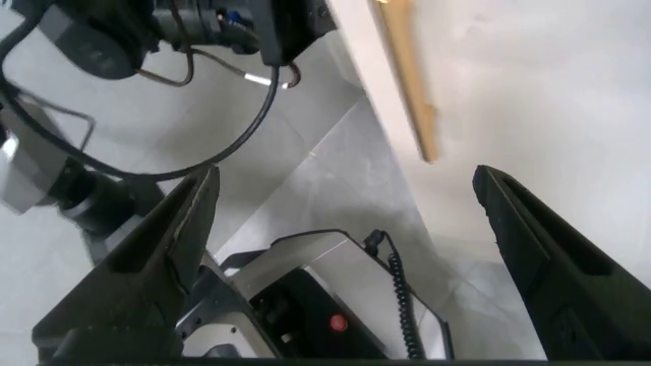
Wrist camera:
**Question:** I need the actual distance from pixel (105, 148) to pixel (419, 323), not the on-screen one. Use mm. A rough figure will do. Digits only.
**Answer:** 670

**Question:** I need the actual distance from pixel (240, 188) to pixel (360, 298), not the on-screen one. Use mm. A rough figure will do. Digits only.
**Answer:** 528

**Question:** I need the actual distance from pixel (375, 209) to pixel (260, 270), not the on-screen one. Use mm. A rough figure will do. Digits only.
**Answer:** 357

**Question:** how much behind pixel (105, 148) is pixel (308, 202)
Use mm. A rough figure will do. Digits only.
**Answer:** 288

